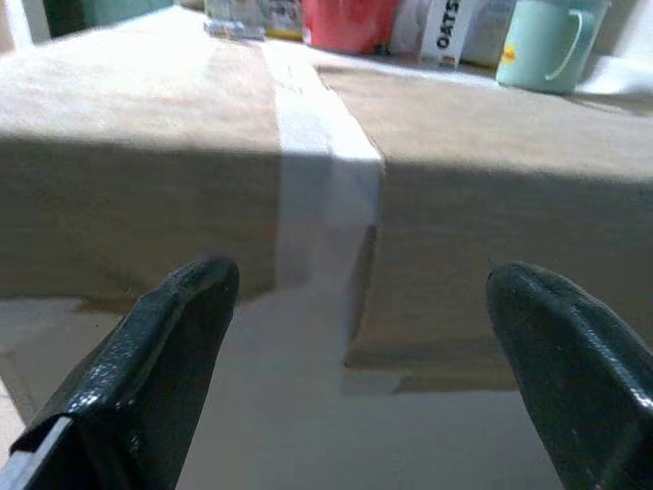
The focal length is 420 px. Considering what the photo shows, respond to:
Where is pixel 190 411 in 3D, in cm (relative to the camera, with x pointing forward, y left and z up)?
(7.6, 2.5, -3.1)

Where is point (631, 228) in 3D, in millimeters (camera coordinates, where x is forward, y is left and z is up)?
(219, -162, 9)

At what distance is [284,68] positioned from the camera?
335mm

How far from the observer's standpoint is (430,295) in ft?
0.75

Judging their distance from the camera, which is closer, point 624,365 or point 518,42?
point 624,365

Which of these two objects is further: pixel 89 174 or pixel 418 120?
pixel 418 120

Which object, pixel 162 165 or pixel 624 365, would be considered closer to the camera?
pixel 624 365

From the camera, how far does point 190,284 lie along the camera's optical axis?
0.08 meters

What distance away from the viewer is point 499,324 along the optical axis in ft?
0.31

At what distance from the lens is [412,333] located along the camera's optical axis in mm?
251

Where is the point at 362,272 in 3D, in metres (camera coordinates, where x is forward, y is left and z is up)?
(0.214, -0.017, -0.014)

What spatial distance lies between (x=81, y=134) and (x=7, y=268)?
0.241 feet

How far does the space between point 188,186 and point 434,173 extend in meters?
0.11

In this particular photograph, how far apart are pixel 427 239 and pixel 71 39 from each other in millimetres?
318

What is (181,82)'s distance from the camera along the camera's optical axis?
0.815ft

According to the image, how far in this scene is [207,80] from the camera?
10.39 inches

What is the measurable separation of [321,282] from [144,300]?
15.2cm

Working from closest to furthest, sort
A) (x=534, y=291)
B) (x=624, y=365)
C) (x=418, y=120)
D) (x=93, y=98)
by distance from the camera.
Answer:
1. (x=624, y=365)
2. (x=534, y=291)
3. (x=93, y=98)
4. (x=418, y=120)

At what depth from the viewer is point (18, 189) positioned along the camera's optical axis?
0.16m

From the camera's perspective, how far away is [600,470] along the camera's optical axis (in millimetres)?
65

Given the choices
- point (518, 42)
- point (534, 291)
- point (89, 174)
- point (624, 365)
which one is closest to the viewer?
point (624, 365)

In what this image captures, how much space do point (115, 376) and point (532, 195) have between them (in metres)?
0.19

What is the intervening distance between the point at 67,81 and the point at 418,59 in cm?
37.7
